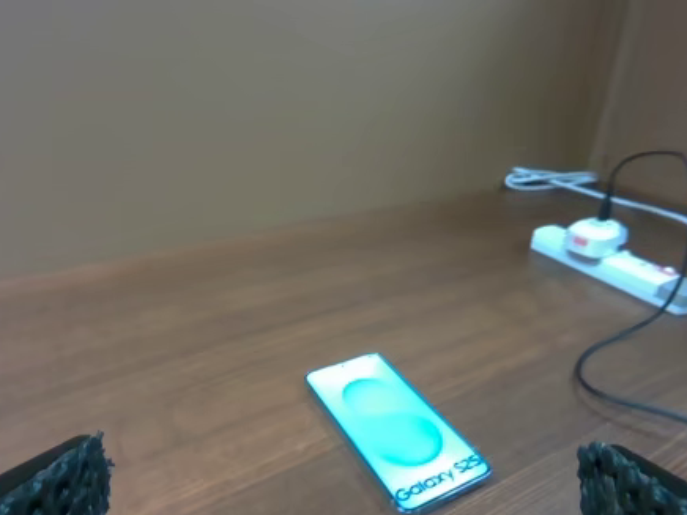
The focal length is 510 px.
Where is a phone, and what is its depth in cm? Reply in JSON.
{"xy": [426, 465], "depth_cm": 32.8}
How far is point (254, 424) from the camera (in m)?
0.36
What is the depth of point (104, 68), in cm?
52.5
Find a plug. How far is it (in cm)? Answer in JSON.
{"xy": [597, 237], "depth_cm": 58.6}
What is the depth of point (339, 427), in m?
0.36
